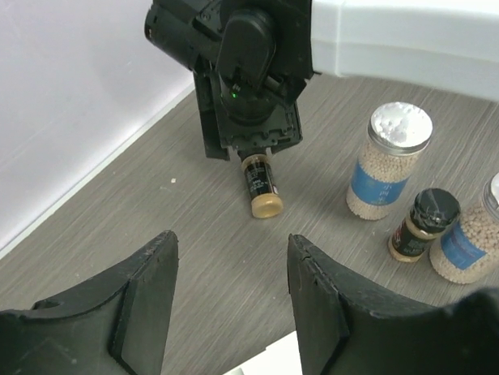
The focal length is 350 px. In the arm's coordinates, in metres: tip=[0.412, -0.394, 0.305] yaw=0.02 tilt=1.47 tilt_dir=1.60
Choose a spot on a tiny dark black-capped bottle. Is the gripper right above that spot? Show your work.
Tiny dark black-capped bottle: pixel (431, 217)
Going straight down, the gripper lands at: (264, 351)
Error right in the image ≈ 0.166 m
Error up in the image ≈ 0.100 m
Image right, in the arm's axes = (cos(yaw), sin(yaw)) = (cos(0.02), sin(0.02)) = (1.000, 0.020)
Image up, in the arm's axes = (-sin(yaw), cos(yaw)) = (-0.020, 1.000)
Move = error right × image right + error up × image up = 0.166 × (1.000, 0.020) + 0.100 × (-0.020, 1.000) = (0.164, 0.103) m
New position = tip + move = (0.412, -0.394) + (0.164, 0.103) = (0.576, -0.291) m
Distance to move = √(0.164² + 0.103²) = 0.194 m
Lined up (within 0.02 m)? 0.194 ≥ 0.02, so no
